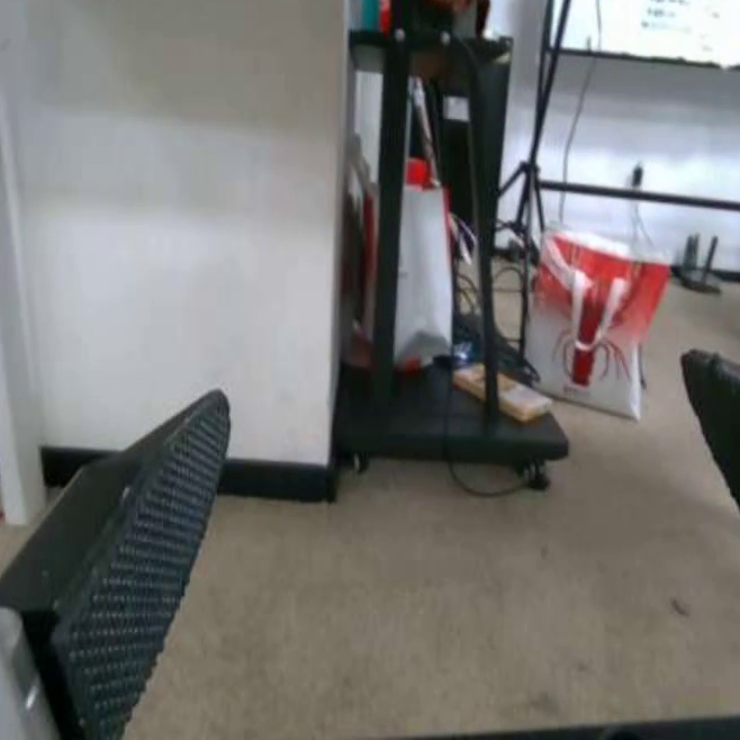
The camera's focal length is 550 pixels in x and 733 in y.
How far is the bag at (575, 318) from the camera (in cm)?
123.6
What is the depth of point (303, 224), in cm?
79.2
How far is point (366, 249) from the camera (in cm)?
108.9
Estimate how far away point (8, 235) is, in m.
0.70
